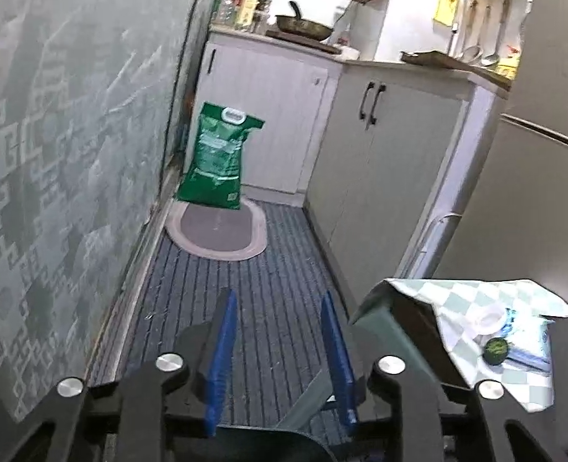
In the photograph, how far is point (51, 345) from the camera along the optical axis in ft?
1.012

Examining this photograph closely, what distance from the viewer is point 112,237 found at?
56.2 centimetres

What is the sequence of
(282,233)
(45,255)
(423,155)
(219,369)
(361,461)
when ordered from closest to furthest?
(219,369) < (45,255) < (361,461) < (423,155) < (282,233)

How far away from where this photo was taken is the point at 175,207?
1293 mm

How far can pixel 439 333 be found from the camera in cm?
26.1

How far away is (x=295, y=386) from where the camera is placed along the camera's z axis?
725 mm

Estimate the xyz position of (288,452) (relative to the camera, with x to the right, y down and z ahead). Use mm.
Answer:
(7, 259, 337)

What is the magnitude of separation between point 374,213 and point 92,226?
0.732m

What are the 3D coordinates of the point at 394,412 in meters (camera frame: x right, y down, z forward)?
(0.025, 0.041, 0.066)

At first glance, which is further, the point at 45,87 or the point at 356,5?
the point at 356,5

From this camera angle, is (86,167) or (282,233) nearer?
(86,167)

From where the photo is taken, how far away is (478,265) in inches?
23.52

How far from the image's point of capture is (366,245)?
0.959 m

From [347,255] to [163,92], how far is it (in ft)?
2.395

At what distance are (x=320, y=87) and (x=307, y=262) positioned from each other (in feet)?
2.449

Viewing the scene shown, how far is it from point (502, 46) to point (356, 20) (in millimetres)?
861

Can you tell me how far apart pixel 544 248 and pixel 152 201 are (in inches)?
37.90

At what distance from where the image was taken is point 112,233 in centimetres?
55.9

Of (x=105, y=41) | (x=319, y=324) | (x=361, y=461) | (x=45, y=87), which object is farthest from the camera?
(x=319, y=324)

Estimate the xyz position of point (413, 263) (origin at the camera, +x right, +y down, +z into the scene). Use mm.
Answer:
(300, 78, 750)

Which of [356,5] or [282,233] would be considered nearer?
[282,233]

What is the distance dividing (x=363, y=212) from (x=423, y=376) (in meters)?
0.958

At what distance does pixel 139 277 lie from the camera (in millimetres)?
803
